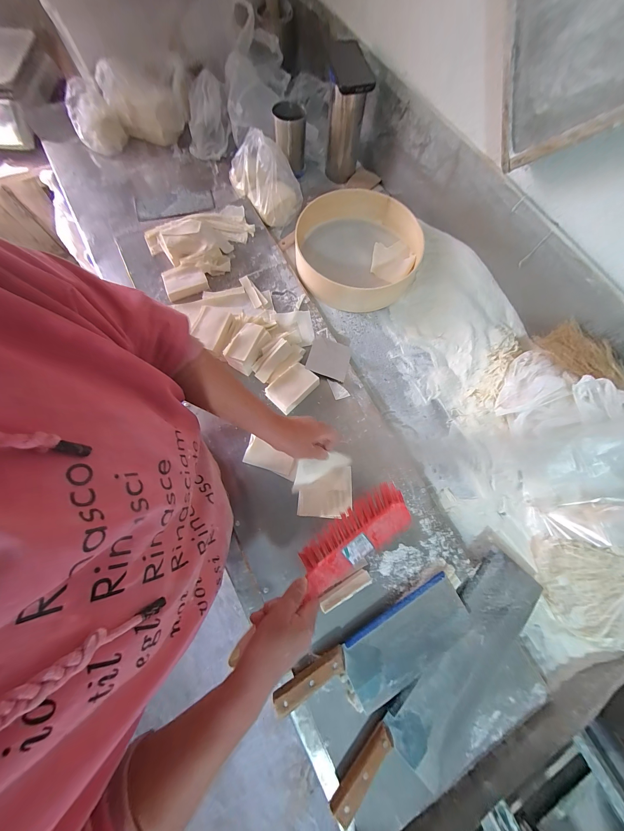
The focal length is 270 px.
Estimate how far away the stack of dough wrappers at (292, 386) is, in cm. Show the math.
Endpoints: (274, 405), (310, 370)
Actual size ≈ 10.0 cm
Size in the image = √((310 - 274)² + (405 - 370)²) = 50 px
Distance = focal length · actual size / size in the image = 270 · 10.0 / 50 = 54.0 cm
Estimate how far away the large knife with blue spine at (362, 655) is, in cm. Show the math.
Endpoints: (280, 715), (457, 592)
Actual size ≈ 34.2 cm
Size in the image = √((457 - 280)² + (715 - 592)²) = 216 px
Distance = focal length · actual size / size in the image = 270 · 34.2 / 216 = 42.8 cm
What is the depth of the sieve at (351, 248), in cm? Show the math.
Endpoints: (295, 250), (424, 250)
Actual size ≈ 31.1 cm
Size in the image = 424 - 295 = 129 px
Distance = focal length · actual size / size in the image = 270 · 31.1 / 129 = 65.1 cm
